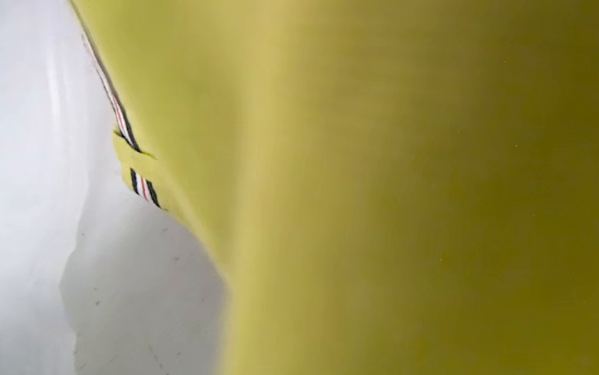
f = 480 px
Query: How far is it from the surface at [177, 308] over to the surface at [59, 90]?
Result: 0.147 m
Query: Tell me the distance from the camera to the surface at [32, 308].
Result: 0.294 m
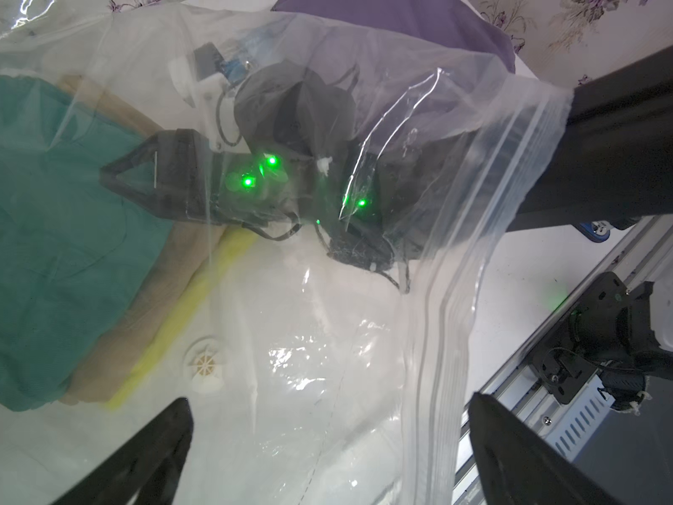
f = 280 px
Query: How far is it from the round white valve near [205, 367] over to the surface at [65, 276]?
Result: 0.157 m
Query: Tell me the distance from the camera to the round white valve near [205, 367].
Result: 0.327 m
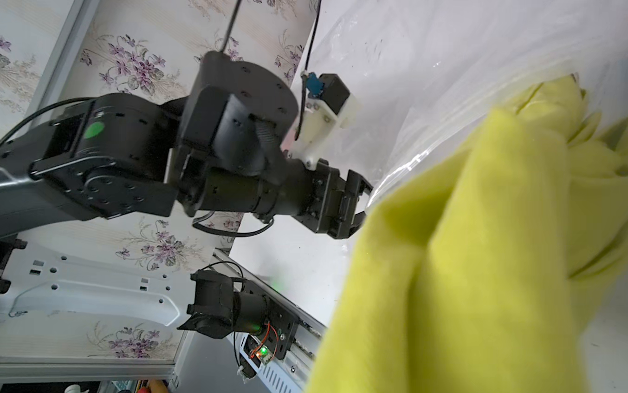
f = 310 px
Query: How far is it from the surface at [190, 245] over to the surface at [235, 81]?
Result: 0.653 m
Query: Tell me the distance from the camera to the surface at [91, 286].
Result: 0.397 m
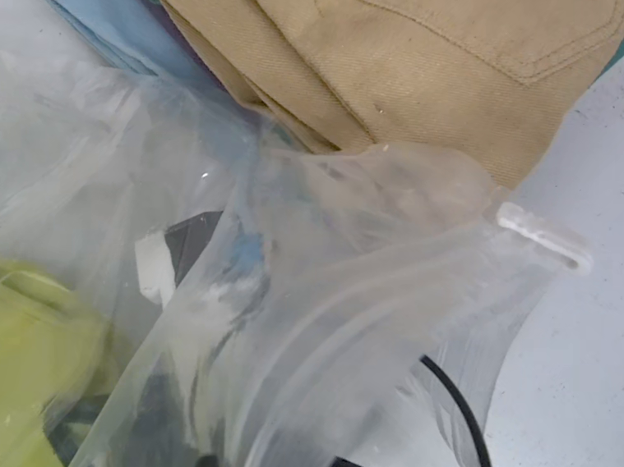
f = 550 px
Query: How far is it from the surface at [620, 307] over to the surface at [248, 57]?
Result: 0.293 m
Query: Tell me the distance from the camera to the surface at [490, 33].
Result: 0.271 m
